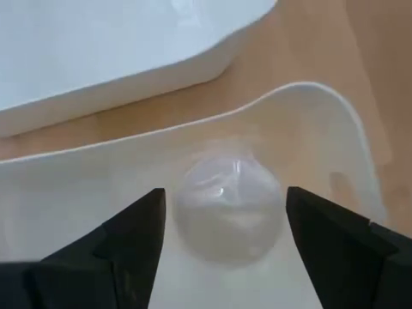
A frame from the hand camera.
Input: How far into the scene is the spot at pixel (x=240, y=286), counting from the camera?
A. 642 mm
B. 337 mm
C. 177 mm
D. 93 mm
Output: C. 177 mm
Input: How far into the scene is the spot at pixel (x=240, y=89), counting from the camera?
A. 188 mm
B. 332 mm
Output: A. 188 mm
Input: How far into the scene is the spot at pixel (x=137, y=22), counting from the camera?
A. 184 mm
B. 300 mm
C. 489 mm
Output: A. 184 mm
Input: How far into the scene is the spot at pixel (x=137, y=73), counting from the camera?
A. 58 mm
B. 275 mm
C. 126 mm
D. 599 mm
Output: C. 126 mm
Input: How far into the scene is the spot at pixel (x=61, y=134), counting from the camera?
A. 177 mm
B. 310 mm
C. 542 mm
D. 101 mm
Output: A. 177 mm
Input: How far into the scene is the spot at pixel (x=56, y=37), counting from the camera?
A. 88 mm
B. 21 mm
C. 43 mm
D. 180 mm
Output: D. 180 mm
